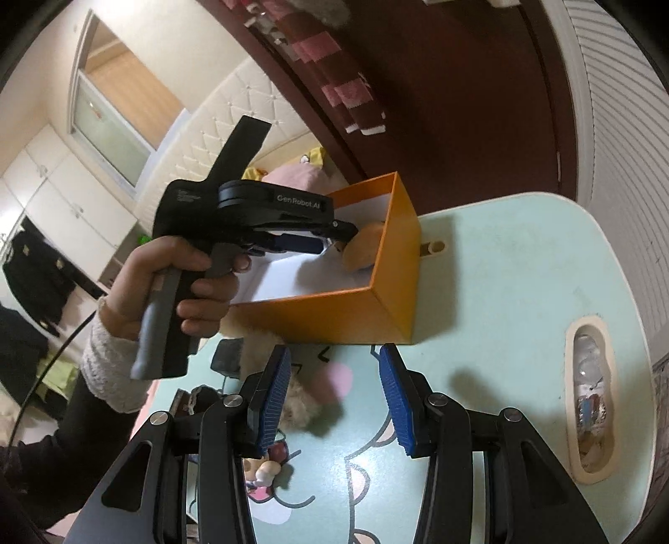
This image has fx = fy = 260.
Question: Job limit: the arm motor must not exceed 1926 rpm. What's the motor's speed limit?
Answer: The arm motor must not exceed 1926 rpm.

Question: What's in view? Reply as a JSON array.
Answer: ["table", "open box", "hand-held gripper", "hand", "gripper jaws", "door", "cabinets", "hanging clothes", "plaid cloth", "padded headboard"]

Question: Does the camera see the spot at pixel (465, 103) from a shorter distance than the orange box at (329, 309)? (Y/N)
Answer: N

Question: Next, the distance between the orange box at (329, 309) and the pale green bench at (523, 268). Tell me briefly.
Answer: Around 0.155m.

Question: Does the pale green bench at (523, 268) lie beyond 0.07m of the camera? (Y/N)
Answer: Y

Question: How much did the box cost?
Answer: Can't tell from a photo.

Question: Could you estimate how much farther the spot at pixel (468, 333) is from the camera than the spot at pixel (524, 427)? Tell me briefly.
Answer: My estimate is 0.107m.

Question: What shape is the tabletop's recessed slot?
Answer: The recessed slot is a long oval with rounded ends.

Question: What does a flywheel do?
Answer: A flywheel stores rotational energy and helps keep a machine's speed steady.

